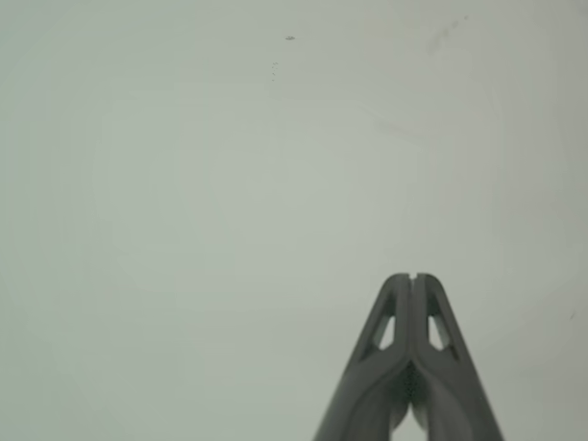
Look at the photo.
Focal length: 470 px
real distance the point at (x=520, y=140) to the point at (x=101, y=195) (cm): 51.0
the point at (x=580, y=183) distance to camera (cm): 52.0
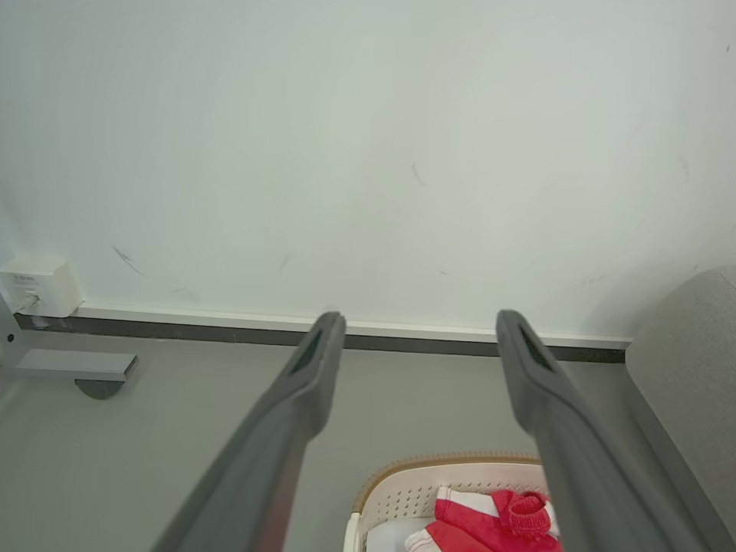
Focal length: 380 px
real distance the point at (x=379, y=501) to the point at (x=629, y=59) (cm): 65.9
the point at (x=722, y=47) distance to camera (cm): 45.7
